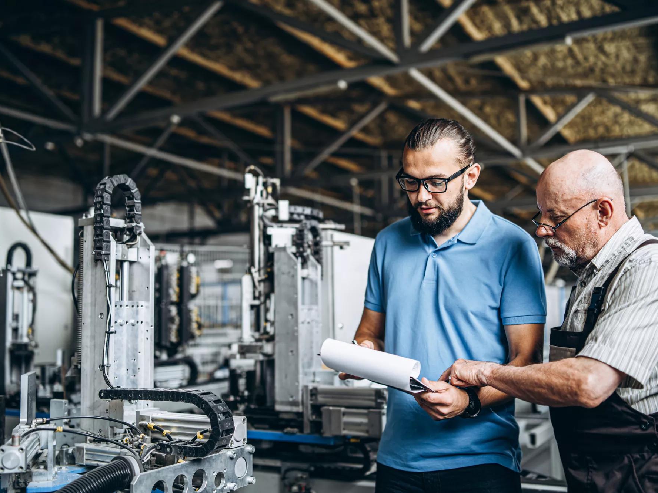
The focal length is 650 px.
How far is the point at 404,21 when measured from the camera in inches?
191

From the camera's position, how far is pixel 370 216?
1321cm

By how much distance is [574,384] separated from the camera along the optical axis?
1468 mm

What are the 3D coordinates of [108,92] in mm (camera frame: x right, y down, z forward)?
(-2693, -1883, 7952)

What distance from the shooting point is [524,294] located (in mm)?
1835

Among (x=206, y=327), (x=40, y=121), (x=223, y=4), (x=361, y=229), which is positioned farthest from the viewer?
(x=361, y=229)

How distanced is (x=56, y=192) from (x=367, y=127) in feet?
20.7

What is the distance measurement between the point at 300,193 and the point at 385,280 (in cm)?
872

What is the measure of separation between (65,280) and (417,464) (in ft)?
13.7

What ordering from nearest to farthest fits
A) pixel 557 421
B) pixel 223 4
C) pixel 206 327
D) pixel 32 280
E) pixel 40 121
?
1. pixel 557 421
2. pixel 32 280
3. pixel 223 4
4. pixel 40 121
5. pixel 206 327

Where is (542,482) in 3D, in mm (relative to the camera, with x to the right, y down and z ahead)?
(1015, 1126, 3086)

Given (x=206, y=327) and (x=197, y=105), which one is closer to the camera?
(x=197, y=105)

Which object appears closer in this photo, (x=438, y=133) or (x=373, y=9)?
(x=438, y=133)

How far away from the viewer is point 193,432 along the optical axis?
2133mm

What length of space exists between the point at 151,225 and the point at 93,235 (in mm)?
11849

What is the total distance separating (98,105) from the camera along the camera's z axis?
6.18 m

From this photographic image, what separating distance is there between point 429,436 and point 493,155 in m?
7.00

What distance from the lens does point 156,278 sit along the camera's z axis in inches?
208

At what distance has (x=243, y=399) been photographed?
386 cm

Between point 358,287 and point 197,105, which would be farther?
point 197,105

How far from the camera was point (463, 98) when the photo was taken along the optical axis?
7609 mm

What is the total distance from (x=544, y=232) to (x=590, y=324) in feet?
0.89

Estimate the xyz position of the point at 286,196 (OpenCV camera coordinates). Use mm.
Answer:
(-812, -969, 12497)
